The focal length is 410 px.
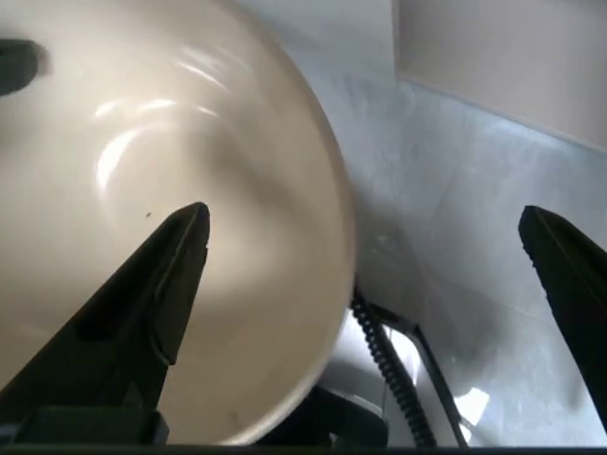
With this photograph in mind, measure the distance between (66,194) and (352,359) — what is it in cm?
35.9

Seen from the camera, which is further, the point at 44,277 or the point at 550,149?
the point at 550,149

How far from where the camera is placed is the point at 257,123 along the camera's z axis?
13.7cm

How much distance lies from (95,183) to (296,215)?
7.8 cm

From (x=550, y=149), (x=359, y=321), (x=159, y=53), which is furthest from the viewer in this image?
(x=550, y=149)

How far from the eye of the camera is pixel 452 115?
62.0cm

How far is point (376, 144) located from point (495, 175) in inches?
7.49

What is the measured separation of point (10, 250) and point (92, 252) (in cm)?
2.5

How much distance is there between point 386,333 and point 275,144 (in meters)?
0.344

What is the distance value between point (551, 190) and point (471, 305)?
0.215m

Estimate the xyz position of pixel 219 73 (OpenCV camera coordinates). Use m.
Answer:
(-0.026, -0.048, 0.132)

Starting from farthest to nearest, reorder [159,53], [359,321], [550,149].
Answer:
[550,149] > [359,321] > [159,53]

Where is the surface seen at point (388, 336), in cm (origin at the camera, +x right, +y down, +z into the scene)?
(9.2, 11.8, 43.7)

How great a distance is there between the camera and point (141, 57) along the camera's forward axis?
0.139 meters

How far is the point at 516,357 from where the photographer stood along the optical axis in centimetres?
61.2

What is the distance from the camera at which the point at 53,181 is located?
0.159 meters

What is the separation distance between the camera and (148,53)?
140 millimetres

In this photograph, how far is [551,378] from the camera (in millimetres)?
599

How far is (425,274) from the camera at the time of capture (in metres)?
0.649

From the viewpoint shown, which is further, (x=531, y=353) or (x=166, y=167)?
(x=531, y=353)

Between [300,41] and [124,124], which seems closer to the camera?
[124,124]

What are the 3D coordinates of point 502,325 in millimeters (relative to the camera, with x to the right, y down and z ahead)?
(310, 153, 618)

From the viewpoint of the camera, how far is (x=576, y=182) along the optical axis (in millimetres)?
584
